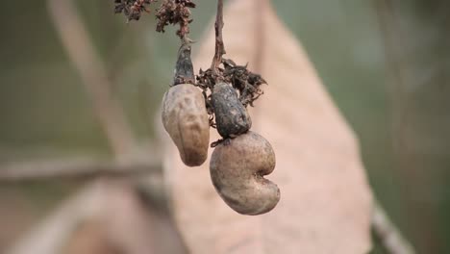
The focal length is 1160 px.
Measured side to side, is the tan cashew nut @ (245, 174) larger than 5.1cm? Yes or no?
No

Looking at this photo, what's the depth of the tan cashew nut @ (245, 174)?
40.7cm

